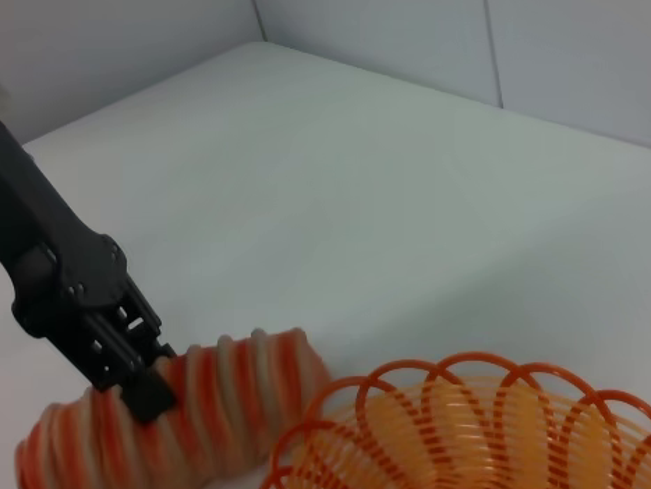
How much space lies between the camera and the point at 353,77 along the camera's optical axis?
78.2 cm

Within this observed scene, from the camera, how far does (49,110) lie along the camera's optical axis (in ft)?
2.943

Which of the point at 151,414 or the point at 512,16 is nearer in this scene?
the point at 151,414

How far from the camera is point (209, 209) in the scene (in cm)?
63.3

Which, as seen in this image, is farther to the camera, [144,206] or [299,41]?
[299,41]

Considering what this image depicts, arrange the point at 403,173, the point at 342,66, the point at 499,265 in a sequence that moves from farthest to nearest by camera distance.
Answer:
1. the point at 342,66
2. the point at 403,173
3. the point at 499,265

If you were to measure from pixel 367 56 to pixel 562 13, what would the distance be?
10.74 inches

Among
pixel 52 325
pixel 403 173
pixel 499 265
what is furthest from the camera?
pixel 403 173

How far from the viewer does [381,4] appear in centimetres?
71.8

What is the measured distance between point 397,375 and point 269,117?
0.392 m

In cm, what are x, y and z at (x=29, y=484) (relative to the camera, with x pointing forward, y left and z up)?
(37.6, 12.8, -10.4)

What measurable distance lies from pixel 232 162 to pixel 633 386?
408 mm

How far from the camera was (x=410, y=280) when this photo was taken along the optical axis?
486mm

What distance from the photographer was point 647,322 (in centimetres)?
40.3

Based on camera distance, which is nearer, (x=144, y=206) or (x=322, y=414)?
(x=322, y=414)

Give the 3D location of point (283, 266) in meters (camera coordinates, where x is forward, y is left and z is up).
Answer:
(0.538, 0.027, -0.014)

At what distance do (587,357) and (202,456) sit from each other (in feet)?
0.599

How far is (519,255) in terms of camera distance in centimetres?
47.7

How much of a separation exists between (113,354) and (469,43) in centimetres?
39.4

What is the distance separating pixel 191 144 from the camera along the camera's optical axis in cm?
75.1

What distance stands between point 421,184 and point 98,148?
36.3 cm

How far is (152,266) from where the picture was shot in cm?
58.5

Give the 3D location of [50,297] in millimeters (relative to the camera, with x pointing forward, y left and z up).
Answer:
(348, 111, -21)
